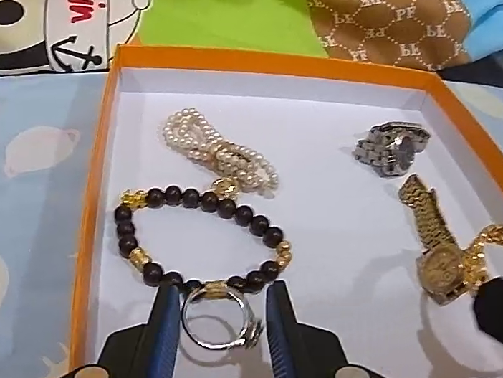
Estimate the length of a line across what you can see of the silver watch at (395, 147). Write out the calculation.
Real size ≈ 3.1 cm
Edges: (370, 128), (414, 162)
Apparent size = √((414 − 370)² + (162 − 128)²) = 56 px
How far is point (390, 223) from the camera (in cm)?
20.1
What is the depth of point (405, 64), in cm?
35.9
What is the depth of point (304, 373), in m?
0.08
